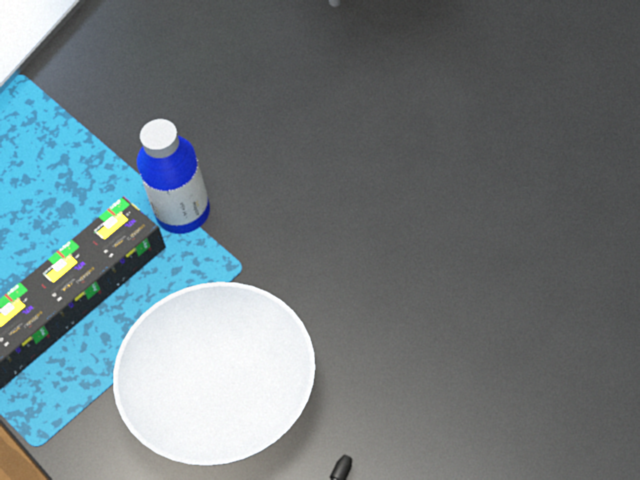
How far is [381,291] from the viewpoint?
1.28m

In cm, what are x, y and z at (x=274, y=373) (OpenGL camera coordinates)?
(-3.8, -11.0, -123.7)

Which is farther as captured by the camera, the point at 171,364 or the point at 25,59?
the point at 25,59

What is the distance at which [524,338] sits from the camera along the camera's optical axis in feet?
4.07

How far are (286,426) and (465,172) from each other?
307 mm

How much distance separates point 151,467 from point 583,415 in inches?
13.77

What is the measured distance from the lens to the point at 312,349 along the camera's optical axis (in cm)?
119.7

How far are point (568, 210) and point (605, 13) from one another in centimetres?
22.4

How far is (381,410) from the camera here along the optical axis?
1219 millimetres

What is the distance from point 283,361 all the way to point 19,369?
22.4 cm

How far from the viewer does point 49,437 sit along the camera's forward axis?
1.23 meters

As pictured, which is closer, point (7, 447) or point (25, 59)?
point (25, 59)

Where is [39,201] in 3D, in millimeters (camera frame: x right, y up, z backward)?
(-254, 35, -1357)

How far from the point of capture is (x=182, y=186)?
1.27 meters

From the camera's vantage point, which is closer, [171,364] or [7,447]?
[171,364]

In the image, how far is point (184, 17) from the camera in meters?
1.46

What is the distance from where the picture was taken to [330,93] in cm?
139.2

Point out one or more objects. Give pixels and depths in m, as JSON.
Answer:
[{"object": "bowl", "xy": [214, 373], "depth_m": 1.246}]
